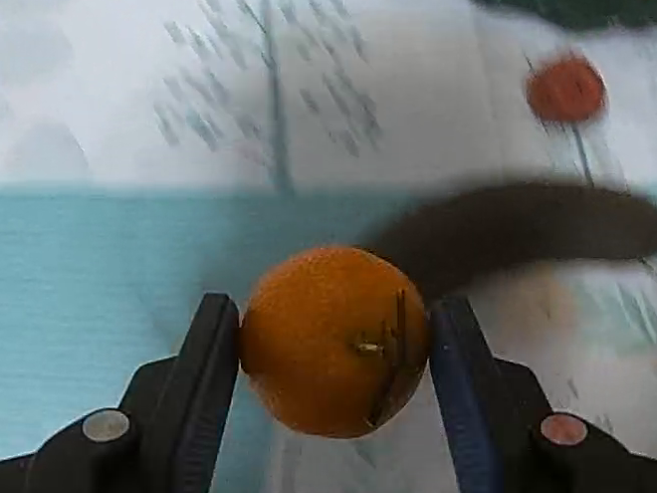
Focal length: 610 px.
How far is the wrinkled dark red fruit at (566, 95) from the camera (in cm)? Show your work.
Physical size ~ 2.6 cm
Edges: (550, 63), (581, 122)
Size in the image = sqrt((581 - 550)**2 + (122 - 63)**2) = 67 px
Depth = focal length * physical size / size in the image = 610 * 2.6 / 67 = 23.7 cm
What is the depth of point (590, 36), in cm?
27.2
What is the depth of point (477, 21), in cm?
26.2
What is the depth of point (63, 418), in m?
0.18
